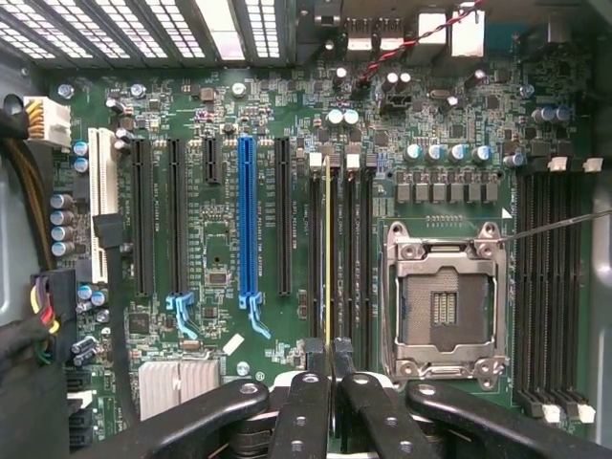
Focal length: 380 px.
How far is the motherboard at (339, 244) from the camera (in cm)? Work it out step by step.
Actual span ≈ 32.1 cm
Edge pixels: (58, 256), (586, 234)
Span in the image = √((586 - 58)² + (256 - 234)²) = 528 px
Depth = focal length × actual span / span in the image = 380 × 32.1 / 528 = 23.1 cm
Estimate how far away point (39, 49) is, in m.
0.19
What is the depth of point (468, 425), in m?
0.09
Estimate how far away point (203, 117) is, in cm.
22.2
